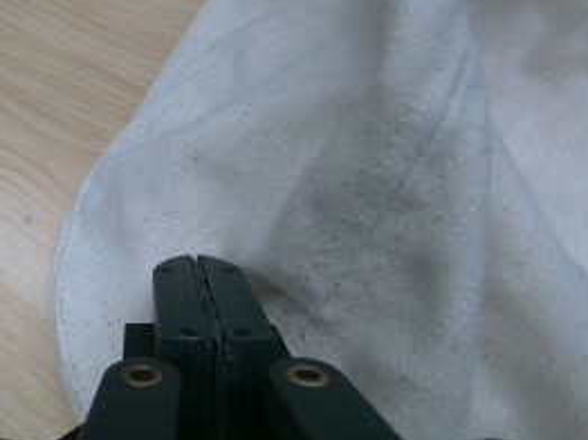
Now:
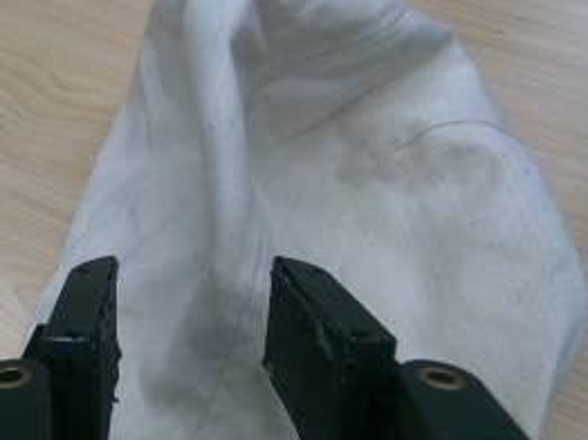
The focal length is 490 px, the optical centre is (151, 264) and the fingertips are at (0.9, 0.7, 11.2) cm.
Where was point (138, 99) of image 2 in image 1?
out of view
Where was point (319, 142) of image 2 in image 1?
[509, 14]
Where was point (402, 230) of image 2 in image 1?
out of view
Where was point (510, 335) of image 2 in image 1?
out of view
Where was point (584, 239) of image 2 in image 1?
out of view
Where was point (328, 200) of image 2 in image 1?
[501, 99]
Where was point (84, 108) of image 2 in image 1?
out of view
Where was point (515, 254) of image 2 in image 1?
out of view
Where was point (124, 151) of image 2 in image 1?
[234, 4]
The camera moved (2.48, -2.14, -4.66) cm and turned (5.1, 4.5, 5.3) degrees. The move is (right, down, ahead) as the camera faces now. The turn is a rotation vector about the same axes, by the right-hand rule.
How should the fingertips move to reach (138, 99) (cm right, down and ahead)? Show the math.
In image 1: out of view, so can't triangulate
Estimated depth ≈ 23.3 cm
Right of the camera = (x − centre x) × depth / focal length = (138 − 151) × 23.3 / 490 = -0.6 cm
Down from the camera = (y − centre y) × depth / focal length = (99 − 264) × 23.3 / 490 = -7.8 cm
From the fingertips = (right, down, depth) − fingertips = (-0.6, -7.8, 23.3) − (0.9, 0.7, 11.2) = (-1.5, -8.5, 12.1) cm
Between the fingers? no
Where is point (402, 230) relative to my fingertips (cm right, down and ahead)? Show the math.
In image 1: out of view, so can't triangulate
Estimated depth ≈ 20.1 cm
Right of the camera = (x − centre x) × depth / focal length = (402 − 151) × 20.1 / 490 = 10.3 cm
Down from the camera = (y − centre y) × depth / focal length = (230 − 264) × 20.1 / 490 = -1.4 cm
From the fingertips = (right, down, depth) − fingertips = (10.3, -1.4, 20.1) − (0.9, 0.7, 11.2) = (9.4, -2.1, 8.9) cm
Between the fingers? no
